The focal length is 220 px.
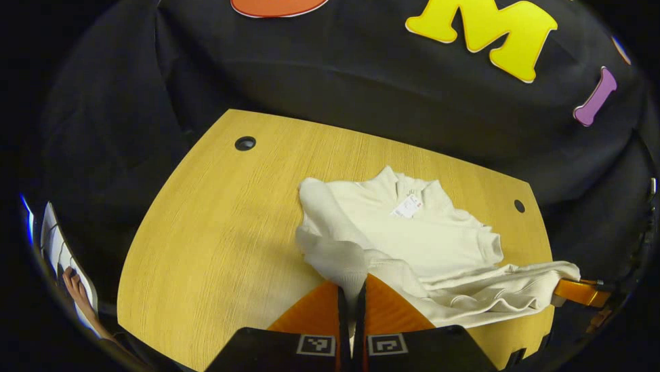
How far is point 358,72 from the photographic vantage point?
42.7 cm

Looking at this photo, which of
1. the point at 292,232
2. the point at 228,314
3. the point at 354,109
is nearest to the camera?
the point at 228,314

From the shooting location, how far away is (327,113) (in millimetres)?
542

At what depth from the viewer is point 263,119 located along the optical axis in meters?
0.56

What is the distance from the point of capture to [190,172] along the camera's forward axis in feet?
1.41

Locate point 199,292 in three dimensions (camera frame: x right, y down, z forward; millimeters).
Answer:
(-225, 198, 273)

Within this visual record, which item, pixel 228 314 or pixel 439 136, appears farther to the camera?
pixel 439 136

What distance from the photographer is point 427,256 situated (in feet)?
1.16

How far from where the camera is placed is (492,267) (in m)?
0.33

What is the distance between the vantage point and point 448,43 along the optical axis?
12.11 inches

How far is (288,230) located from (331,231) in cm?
8.1

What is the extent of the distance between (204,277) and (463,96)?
67.7cm

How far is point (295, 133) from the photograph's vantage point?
0.54m

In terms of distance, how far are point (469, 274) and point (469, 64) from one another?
503mm

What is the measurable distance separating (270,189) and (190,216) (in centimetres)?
17.8

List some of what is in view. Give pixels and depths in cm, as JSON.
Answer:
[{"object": "cream sweater", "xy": [416, 237], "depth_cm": 38.0}, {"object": "wooden table", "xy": [213, 244], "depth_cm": 33.3}]

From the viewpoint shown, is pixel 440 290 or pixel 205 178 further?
pixel 205 178

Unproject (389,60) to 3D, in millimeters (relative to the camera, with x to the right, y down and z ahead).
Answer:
(119, -311, 384)
